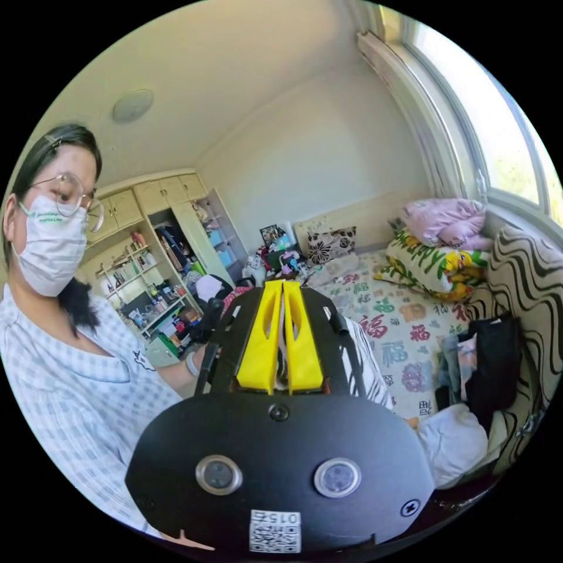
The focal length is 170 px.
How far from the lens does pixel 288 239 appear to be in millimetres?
2379

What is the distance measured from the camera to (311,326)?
81 millimetres

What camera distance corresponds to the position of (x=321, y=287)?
164.1 cm

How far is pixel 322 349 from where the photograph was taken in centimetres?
7.0

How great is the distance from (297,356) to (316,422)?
0.030 meters

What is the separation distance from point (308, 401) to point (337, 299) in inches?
54.26

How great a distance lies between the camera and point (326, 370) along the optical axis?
0.199 feet

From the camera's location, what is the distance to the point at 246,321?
0.277 ft

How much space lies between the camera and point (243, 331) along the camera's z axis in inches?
3.10

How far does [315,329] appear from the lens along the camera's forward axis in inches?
3.10

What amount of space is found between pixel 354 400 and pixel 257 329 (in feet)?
0.176

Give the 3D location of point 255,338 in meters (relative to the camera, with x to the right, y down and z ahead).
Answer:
(-0.011, 0.025, 0.075)

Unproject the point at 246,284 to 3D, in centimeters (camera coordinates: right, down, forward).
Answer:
(-52.1, -0.5, 259.1)

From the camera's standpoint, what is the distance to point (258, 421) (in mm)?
41

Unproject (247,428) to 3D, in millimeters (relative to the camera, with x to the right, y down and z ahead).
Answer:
(-10, 45, 39)
